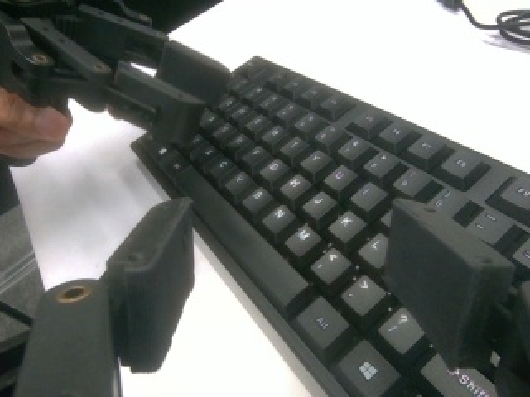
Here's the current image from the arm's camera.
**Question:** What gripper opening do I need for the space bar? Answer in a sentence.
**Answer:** I'd estimate 18 mm.

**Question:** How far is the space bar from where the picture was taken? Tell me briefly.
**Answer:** 162 mm or so.

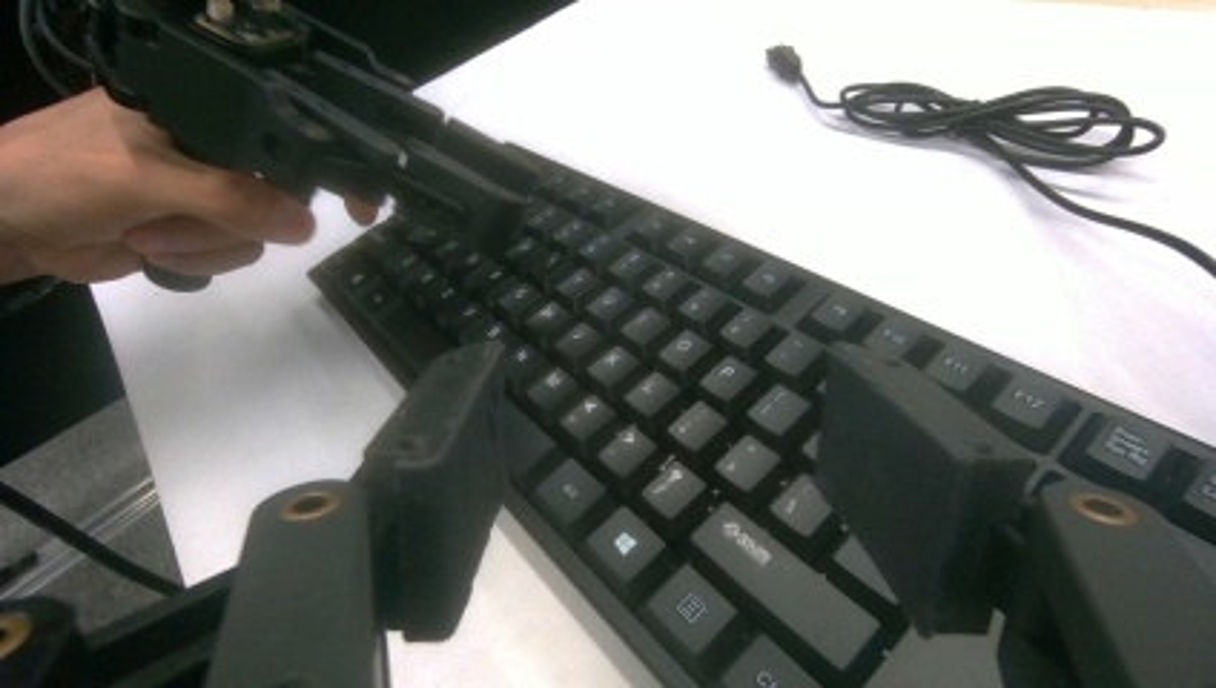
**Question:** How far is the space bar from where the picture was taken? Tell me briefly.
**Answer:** 139 mm or so.

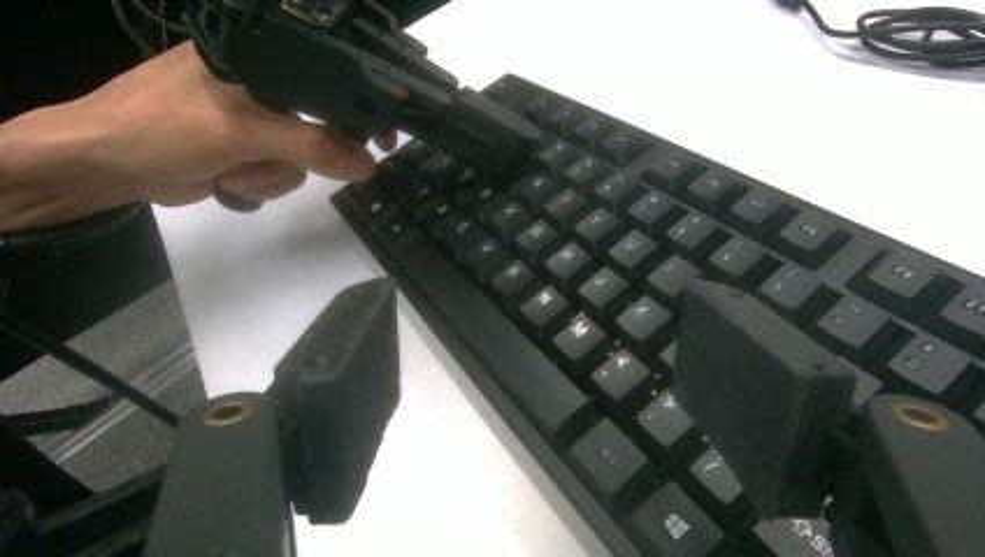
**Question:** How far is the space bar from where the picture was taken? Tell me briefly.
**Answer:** 160 mm or so.

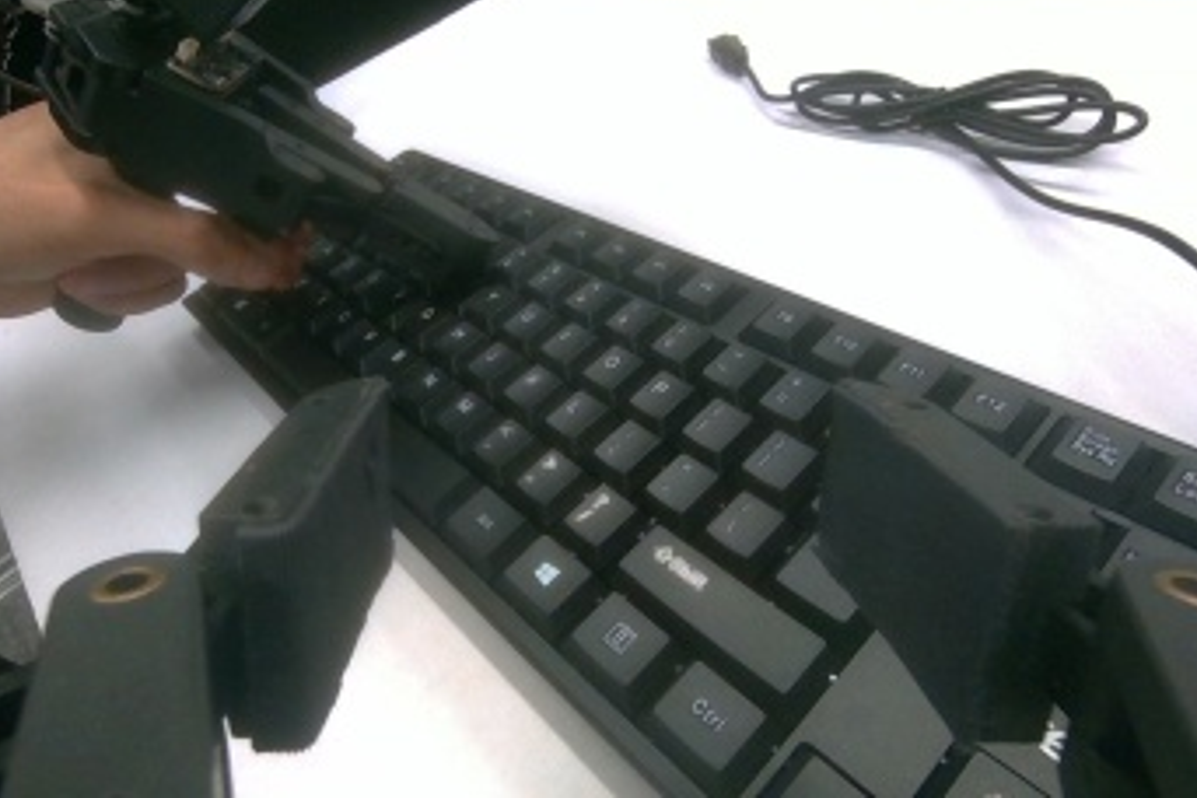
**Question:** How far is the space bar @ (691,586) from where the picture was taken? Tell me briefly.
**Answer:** 165 mm or so.

